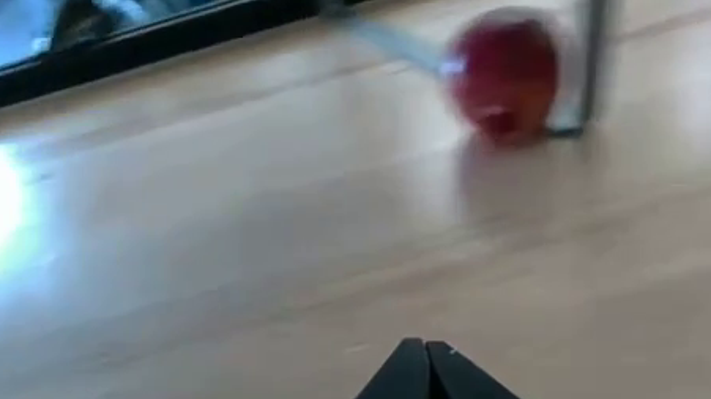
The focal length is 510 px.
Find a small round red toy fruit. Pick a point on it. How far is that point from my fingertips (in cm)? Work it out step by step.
Where the fingertips would meet: pixel (419, 364), depth ≈ 11.0 cm
Small round red toy fruit: pixel (500, 67), depth ≈ 18.8 cm
Forward = object depth − fingertip depth = 18.8 − 11.0 = 7.8 cm
Right of the fingertips ≈ 3.7 cm
Down from the fingertips ≈ -9.6 cm
Total distance = √(forward² + right² + down²) = √(7.8² + 3.7² + (-9.6)²) = 12.9 cm
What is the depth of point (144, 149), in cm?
26.5
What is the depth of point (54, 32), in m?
0.34
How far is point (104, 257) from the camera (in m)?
0.21
